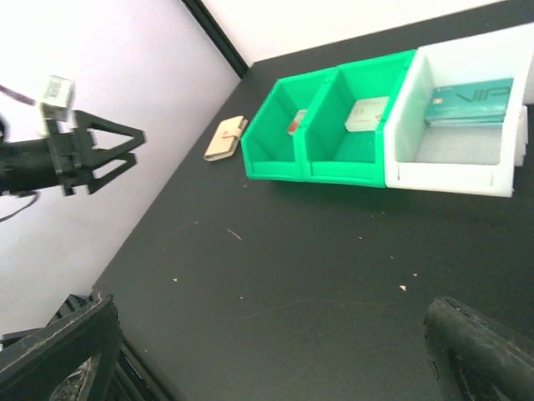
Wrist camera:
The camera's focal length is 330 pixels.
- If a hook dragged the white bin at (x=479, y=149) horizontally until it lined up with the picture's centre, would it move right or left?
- Left.
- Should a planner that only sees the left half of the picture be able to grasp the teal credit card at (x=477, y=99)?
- No.
